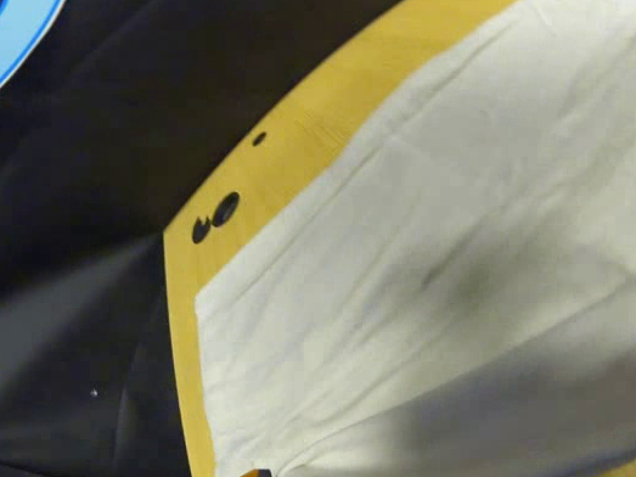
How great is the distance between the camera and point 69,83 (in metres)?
0.37

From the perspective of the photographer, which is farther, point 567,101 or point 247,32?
point 247,32

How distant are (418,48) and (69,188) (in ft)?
1.67

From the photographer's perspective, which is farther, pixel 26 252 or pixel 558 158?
pixel 26 252

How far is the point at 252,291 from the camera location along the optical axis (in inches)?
13.37

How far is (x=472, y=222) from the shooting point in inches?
8.84

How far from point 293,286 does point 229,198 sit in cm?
25.6

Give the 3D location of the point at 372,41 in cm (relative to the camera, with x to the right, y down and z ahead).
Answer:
(8.5, -33.1, 50.3)

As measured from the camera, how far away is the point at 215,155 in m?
0.59

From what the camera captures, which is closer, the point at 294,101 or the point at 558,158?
the point at 558,158

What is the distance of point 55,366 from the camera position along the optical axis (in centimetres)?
50.4

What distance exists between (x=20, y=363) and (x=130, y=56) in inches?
21.81

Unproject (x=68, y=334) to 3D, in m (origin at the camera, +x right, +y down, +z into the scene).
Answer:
(-0.409, 0.164, 0.526)

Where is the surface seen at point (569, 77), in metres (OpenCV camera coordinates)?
(0.184, -0.143, 0.218)

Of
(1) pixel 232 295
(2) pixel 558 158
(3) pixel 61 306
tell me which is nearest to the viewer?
(2) pixel 558 158

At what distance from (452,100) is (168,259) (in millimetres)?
467

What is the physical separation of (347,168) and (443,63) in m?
0.15

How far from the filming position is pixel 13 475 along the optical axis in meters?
0.37

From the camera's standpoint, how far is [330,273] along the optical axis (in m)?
0.29

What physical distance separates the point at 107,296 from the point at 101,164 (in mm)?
251

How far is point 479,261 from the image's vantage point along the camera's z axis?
0.683 feet

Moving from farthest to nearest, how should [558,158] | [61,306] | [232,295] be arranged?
1. [61,306]
2. [232,295]
3. [558,158]

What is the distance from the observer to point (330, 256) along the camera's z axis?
296 mm
